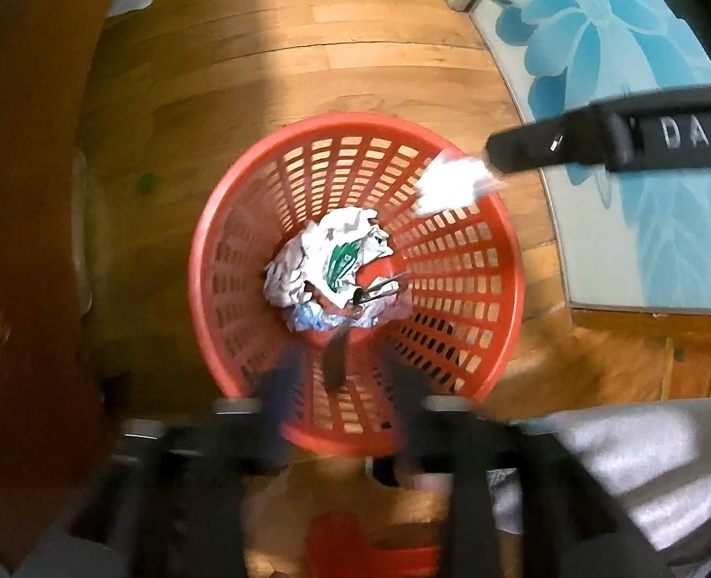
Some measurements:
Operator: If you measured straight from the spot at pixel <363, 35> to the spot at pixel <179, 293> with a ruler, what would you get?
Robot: 58.9 centimetres
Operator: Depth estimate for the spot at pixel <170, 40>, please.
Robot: 42.2 centimetres
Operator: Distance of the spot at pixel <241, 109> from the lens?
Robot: 44.7 centimetres
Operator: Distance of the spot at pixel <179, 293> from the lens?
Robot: 44.3 centimetres
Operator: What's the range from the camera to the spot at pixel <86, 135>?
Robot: 40.1 centimetres
